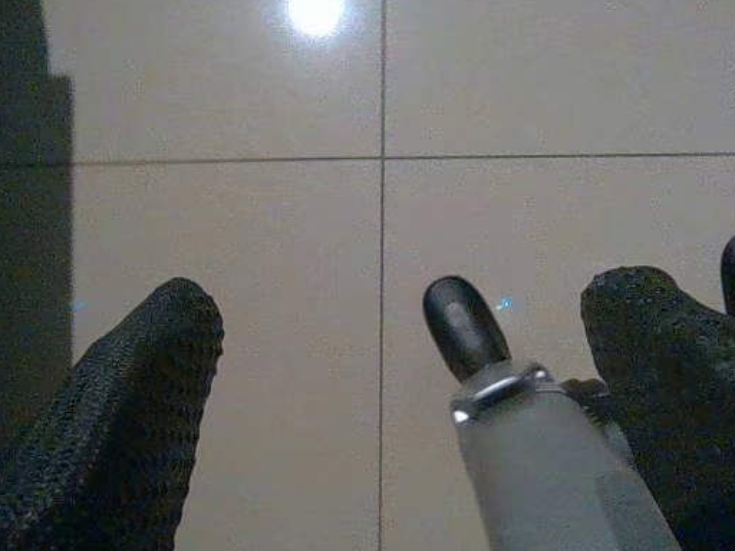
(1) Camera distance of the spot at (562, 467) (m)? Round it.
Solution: 0.21
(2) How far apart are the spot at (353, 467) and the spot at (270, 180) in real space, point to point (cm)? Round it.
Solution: 34
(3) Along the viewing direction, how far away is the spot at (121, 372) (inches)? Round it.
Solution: 3
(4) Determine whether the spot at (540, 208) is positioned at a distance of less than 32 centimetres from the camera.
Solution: no
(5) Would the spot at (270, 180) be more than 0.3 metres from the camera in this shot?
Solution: yes
